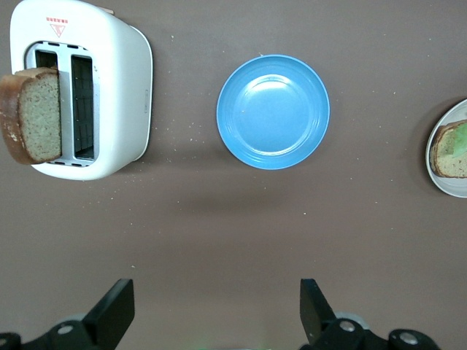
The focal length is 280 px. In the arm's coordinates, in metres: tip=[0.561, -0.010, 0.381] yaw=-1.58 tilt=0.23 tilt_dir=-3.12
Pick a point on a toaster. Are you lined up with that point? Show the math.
Toaster: pixel (109, 95)
Spot straight below the gripper: (228, 150)
Error right in the picture ≈ -0.144 m
Error up in the picture ≈ 0.101 m
Picture right, in the arm's axes = (cos(yaw), sin(yaw)) = (cos(-1.58), sin(-1.58)) = (-0.009, -1.000)
Picture up, in the arm's axes = (-sin(yaw), cos(yaw)) = (1.000, -0.009)
Move = error right × picture right + error up × picture up = -0.144 × (-0.009, -1.000) + 0.101 × (1.000, -0.009) = (0.102, 0.143) m
New position = tip + move = (0.561, -0.010) + (0.102, 0.143) = (0.663, 0.133) m
Length of the move = √(0.102² + 0.143²) = 0.176 m
Lined up (within 0.02 m)? 0.176 ≥ 0.02, so no
